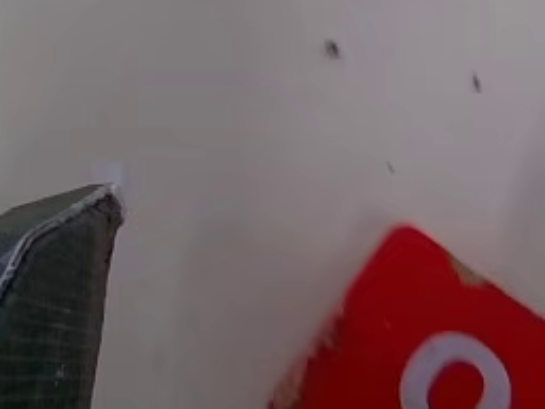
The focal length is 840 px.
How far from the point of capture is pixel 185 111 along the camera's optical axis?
0.390 ft

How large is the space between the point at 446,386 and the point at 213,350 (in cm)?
3.0

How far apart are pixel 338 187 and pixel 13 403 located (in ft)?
0.200

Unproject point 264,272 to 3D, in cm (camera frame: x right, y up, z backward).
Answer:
(-0.1, -0.9, -11.3)

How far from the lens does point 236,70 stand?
0.123 metres

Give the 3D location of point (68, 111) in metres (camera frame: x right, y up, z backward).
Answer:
(-0.028, 0.013, -0.116)

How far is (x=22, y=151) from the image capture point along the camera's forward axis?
11.4 centimetres

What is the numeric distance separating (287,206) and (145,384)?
0.031 metres

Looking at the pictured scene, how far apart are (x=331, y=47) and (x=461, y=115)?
2.2 centimetres

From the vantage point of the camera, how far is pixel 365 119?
12.3cm

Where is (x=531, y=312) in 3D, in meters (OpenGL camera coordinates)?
(0.034, -0.014, -0.111)

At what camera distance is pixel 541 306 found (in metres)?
0.117

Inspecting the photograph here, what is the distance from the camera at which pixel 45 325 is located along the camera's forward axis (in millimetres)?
77

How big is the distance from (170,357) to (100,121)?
0.034 meters

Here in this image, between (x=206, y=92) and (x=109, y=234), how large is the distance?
1.11 inches

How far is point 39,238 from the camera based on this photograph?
0.257 feet

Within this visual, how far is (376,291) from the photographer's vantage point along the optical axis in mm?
108

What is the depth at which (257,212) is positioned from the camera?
11.6 cm
